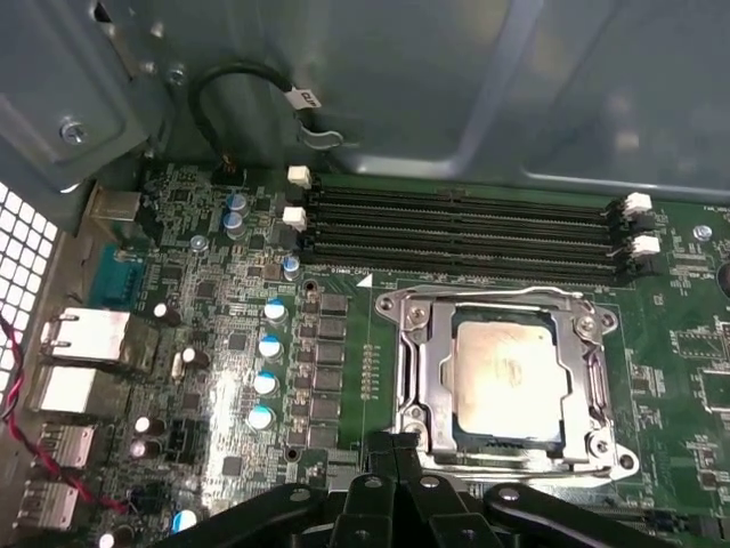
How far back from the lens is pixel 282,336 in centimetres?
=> 18.2 centimetres
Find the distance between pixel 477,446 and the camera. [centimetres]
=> 16.8 centimetres
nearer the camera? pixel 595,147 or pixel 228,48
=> pixel 228,48
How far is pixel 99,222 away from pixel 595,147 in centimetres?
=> 20.1 centimetres
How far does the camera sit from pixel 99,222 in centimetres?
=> 17.1 centimetres
